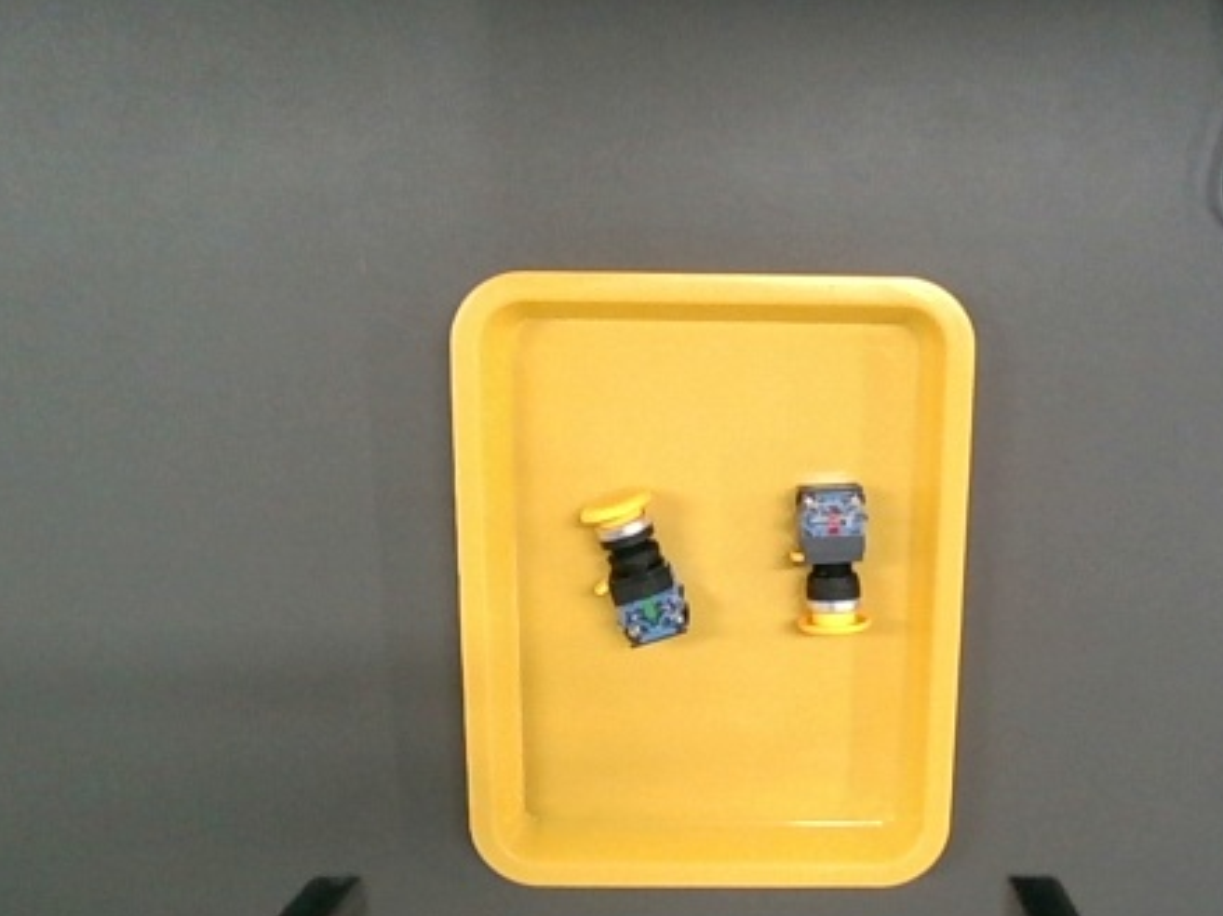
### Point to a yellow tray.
(699, 389)

